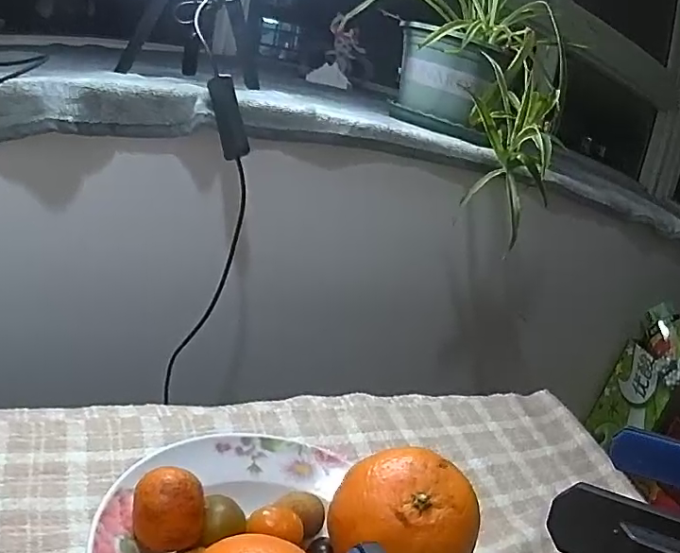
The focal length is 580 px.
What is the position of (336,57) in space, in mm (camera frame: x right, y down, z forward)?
(18, -471, 1199)

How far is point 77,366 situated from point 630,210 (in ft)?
2.37

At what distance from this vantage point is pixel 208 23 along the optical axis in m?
0.47

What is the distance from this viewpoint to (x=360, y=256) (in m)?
0.59

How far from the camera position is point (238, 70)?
1.749 feet

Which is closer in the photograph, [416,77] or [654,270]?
[416,77]

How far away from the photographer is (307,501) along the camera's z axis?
287mm

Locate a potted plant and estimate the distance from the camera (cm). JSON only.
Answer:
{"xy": [468, 53], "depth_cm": 59.6}

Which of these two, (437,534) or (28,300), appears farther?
(28,300)

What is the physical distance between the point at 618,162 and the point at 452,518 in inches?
76.82

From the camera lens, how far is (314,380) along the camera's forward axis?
632 millimetres

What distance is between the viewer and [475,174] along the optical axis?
60.2 cm

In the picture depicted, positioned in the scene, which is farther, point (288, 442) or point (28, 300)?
point (28, 300)

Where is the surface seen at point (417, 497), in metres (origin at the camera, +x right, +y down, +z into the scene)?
(0.038, 0.095, 0.245)

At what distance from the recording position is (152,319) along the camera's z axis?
51.4 centimetres

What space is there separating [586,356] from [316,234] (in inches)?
20.69

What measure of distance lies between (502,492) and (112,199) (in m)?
0.38

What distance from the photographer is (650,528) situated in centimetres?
12.6
